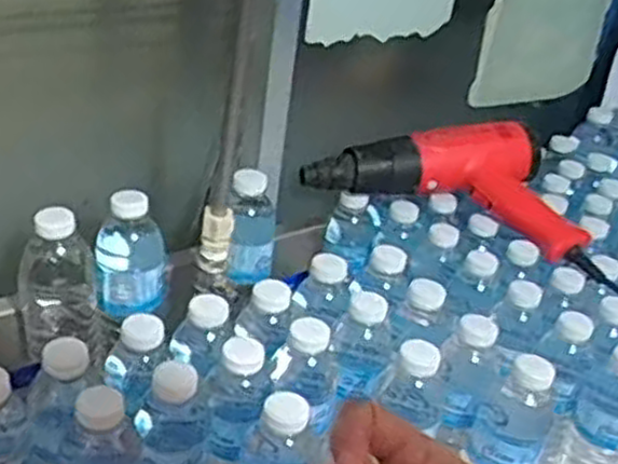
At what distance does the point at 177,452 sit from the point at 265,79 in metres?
0.397

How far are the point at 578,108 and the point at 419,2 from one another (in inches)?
10.40

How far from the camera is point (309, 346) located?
0.628 meters

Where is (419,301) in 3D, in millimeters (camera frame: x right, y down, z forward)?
(93, 59, 706)

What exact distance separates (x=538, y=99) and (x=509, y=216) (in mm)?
271

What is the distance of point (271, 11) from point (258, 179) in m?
0.166

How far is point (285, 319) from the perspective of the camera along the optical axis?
669 mm

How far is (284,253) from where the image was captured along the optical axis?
88.8 centimetres

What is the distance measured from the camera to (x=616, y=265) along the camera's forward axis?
87.1cm

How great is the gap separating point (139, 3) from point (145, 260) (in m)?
0.374

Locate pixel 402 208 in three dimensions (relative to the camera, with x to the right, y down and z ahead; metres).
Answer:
(0.104, -0.026, 0.928)

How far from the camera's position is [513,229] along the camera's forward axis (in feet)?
2.973

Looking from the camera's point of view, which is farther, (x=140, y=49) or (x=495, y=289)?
(x=140, y=49)

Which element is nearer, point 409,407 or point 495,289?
point 409,407

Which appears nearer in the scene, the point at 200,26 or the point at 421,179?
the point at 421,179

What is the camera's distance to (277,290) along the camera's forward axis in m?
0.672

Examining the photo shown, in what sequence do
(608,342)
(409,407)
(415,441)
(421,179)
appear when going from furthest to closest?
1. (421,179)
2. (608,342)
3. (409,407)
4. (415,441)

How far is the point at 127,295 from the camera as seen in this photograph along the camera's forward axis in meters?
0.717

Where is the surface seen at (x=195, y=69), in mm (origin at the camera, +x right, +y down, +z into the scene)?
(-140, -200, 1021)

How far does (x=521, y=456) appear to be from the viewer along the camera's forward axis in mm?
644

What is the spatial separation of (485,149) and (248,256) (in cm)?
30.5

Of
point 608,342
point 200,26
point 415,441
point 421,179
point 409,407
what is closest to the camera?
point 415,441

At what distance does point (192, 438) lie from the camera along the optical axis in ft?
2.024
